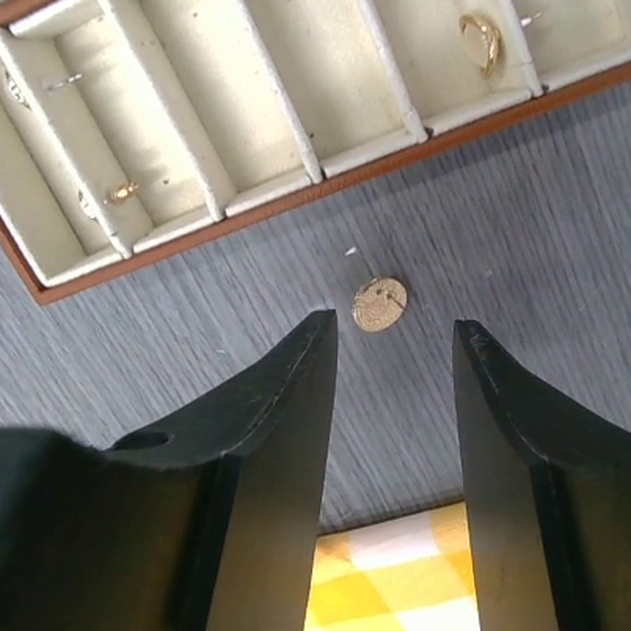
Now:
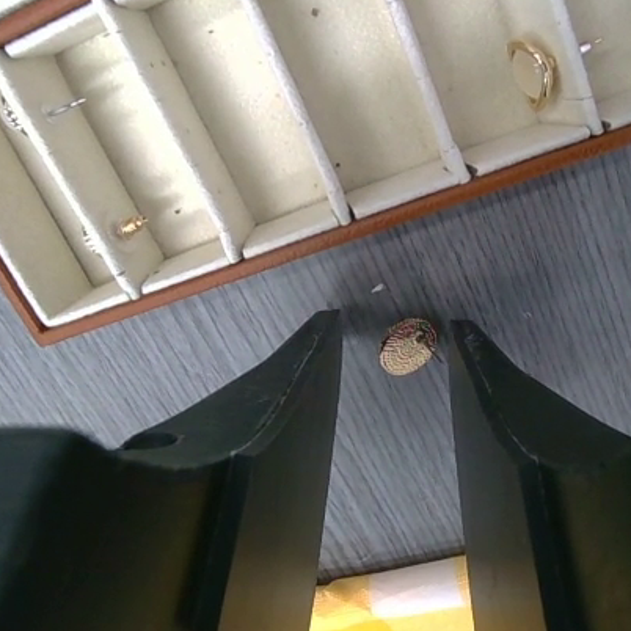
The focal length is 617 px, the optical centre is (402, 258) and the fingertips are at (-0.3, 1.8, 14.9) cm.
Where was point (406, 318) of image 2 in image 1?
[377, 279]
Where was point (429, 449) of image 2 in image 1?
[402, 405]
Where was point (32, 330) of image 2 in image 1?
[31, 290]
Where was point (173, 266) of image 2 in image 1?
[162, 229]
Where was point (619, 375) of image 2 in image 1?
[574, 329]
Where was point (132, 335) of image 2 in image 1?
[124, 302]
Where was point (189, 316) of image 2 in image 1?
[176, 281]
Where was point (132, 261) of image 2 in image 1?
[124, 224]
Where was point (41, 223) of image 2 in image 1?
[40, 194]
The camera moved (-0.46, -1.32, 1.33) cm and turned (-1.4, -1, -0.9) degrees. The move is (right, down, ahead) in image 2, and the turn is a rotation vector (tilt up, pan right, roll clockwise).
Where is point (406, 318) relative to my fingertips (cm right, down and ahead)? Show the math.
In image 1: (377, 279)
Lens distortion: small
With the camera's turn undone = (377, 279) rotated by (1.4, 1, 0.9) degrees = (388, 264)
Shift in y = 264 - 318 = -54 px
Pixels from centre = 264 - 258 = 6 px
Depth = (focal length * move down - pixels from centre * move ahead) / shift = (617 * (-1.32) - 6 * 1.33) / (-54) = (-814.44 - 7.98) / (-54) = -822.42 / (-54) = 15.2 cm
Right of the camera = (x - centre x) * depth / focal length = (406 - 402) * 15.2 / 617 = 0.1 cm
Down from the camera = (y - centre y) * depth / focal length = (318 - 258) * 15.2 / 617 = 1.5 cm
From the fingertips = (right, down, depth) - fingertips = (0.1, 1.5, 15.2) - (-0.3, 1.8, 14.9) = (0.4, -0.3, 0.3) cm
Between the fingers? yes
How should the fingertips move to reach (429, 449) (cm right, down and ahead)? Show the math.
In image 1: (402, 405)
Lens distortion: small
With the camera's turn undone = (402, 405) rotated by (1.4, 1, 0.9) degrees = (411, 389)
Shift in y = 389 - 449 = -60 px
Pixels from centre = 389 - 258 = 131 px
Depth = (focal length * move down - pixels from centre * move ahead) / shift = (617 * (-1.32) - 131 * 1.33) / (-60) = (-814.44 - 174.23) / (-60) = -988.67 / (-60) = 16.5 cm
Right of the camera = (x - centre x) * depth / focal length = (429 - 402) * 16.5 / 617 = 0.7 cm
Down from the camera = (y - centre y) * depth / focal length = (449 - 258) * 16.5 / 617 = 5.1 cm
From the fingertips = (right, down, depth) - fingertips = (0.7, 5.1, 16.5) - (-0.3, 1.8, 14.9) = (1.0, 3.3, 1.6) cm
Between the fingers? no
